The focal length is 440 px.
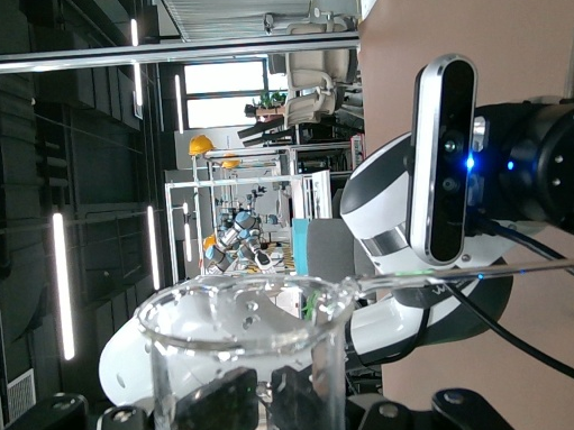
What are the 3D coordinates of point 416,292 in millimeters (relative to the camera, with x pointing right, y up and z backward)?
(89, -53, -298)

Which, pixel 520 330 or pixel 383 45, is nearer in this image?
pixel 520 330

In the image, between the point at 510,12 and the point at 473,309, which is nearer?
the point at 473,309

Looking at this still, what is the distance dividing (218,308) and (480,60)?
0.593 m

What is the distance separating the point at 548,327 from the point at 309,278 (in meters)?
0.473

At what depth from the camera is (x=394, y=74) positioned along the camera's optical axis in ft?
3.122

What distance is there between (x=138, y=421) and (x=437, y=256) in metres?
0.142

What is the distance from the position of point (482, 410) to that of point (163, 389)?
0.072 m

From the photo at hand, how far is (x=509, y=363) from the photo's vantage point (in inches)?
22.71

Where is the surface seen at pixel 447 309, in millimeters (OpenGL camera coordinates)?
(118, -70, -318)

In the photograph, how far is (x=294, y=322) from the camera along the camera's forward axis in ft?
0.395

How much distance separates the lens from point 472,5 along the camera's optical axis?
592 millimetres

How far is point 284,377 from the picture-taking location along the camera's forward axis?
0.328ft

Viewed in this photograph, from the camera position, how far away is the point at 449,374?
79.0cm

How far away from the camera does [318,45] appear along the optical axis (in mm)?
1232

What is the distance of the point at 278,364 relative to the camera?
0.325 ft

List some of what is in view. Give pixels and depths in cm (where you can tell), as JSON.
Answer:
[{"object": "stirring rod", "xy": [495, 266], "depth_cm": 23.4}, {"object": "beaker", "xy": [244, 369]}]

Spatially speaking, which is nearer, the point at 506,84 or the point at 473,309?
the point at 473,309
